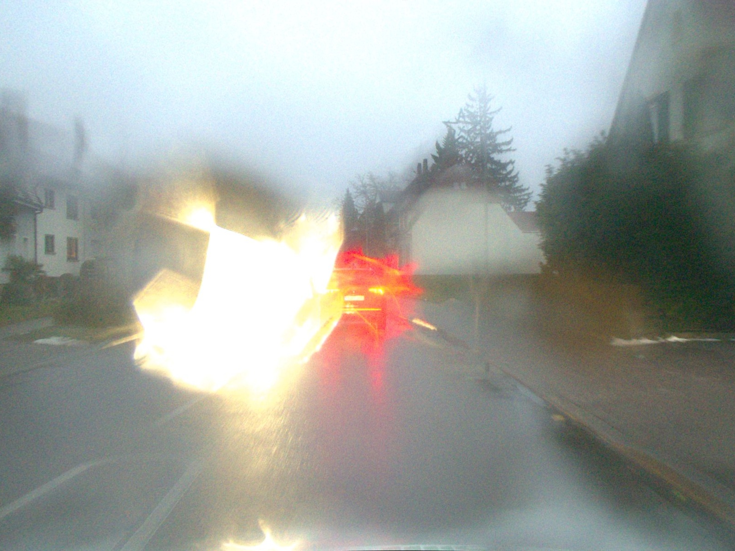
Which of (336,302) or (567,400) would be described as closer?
(567,400)

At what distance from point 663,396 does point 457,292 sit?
25592 mm

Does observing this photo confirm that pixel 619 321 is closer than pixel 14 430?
No

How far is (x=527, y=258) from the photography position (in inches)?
2438

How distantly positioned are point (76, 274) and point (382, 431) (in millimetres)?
49361

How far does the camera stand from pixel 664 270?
1437 cm

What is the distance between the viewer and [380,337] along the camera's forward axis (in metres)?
19.2

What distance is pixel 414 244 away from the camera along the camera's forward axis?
6192 centimetres

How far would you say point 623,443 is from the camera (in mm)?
6573

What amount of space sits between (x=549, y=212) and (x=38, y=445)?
14.4 metres

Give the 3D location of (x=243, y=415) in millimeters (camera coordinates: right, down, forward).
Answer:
(-1354, 1466, 8230)

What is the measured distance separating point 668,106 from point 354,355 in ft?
38.1

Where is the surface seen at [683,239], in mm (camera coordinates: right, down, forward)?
(6022, -652, 13879)

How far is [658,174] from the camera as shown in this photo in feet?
47.1

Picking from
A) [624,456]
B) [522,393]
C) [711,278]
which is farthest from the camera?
[711,278]

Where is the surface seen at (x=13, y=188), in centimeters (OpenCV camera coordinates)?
(-1158, -273, 2486)

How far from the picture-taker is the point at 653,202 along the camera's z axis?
47.7ft

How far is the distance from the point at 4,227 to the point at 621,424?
2211 cm

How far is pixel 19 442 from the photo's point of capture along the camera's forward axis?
7.32 meters

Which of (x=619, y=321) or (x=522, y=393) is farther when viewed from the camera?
(x=619, y=321)

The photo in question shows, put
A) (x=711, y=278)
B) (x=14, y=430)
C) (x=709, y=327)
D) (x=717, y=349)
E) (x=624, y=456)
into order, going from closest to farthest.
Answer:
(x=624, y=456) < (x=14, y=430) < (x=717, y=349) < (x=711, y=278) < (x=709, y=327)

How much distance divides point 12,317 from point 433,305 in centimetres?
1744

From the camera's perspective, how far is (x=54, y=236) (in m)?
49.0
